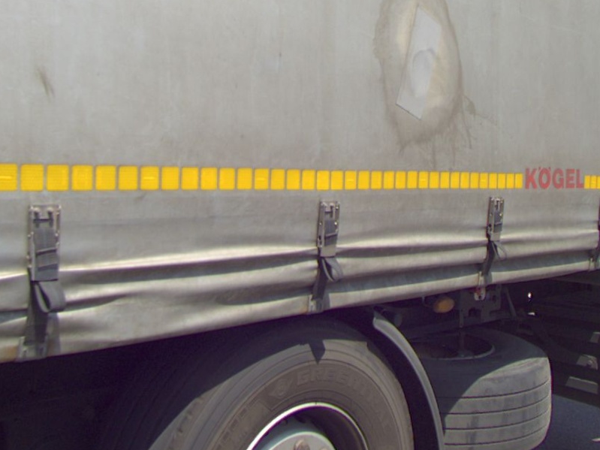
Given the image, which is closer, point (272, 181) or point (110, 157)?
point (110, 157)

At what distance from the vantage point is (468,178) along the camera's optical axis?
241 cm

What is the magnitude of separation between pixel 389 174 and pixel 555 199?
0.89 m

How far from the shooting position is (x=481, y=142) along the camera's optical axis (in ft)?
8.14

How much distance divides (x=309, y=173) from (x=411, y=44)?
0.44m

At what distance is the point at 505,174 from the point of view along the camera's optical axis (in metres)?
2.73

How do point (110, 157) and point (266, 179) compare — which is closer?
point (110, 157)

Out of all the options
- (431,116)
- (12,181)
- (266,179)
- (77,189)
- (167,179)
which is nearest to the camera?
(12,181)

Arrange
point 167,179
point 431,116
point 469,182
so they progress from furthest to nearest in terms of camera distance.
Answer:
point 469,182
point 431,116
point 167,179

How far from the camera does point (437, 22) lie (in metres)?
2.08

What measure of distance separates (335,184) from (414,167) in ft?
0.77

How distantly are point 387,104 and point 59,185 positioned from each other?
2.63 ft

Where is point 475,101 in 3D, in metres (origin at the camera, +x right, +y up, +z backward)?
(0.53, 0.36, -2.25)

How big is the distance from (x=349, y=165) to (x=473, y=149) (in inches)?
22.2

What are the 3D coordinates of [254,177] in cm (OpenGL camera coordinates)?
(-12, 12, -195)

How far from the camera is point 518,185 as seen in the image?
271 centimetres

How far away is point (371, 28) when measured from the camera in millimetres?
1816

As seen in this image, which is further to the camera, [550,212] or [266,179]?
[550,212]

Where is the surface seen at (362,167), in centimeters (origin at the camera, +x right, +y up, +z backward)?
(18, 16, -214)

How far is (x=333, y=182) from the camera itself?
218 centimetres

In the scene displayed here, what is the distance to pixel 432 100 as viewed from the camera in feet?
6.92

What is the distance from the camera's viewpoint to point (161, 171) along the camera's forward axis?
1.62m

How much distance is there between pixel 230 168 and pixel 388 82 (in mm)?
449
